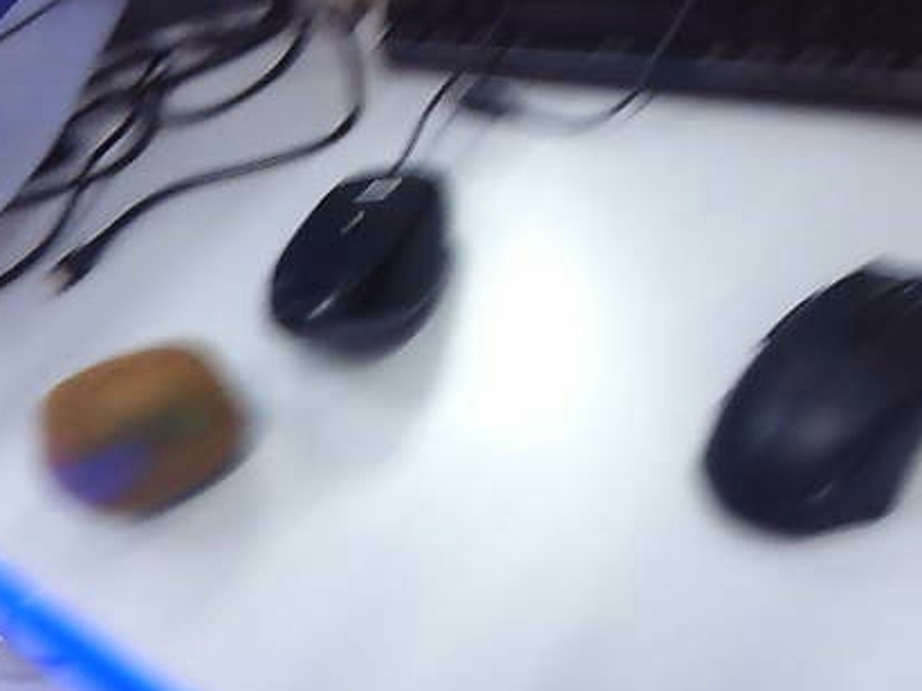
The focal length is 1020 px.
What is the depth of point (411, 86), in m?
0.532
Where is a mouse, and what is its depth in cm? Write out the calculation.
Pixel: (864, 369)
Edges: (770, 335), (919, 450)
Size in the image = √((919 − 770)² + (450 − 335)²) = 188 px
Actual size ≈ 6.0 cm
Distance = focal length × actual size / size in the image = 1020 × 6.0 / 188 = 32.6 cm
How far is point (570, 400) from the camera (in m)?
0.383
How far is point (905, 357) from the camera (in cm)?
32.8
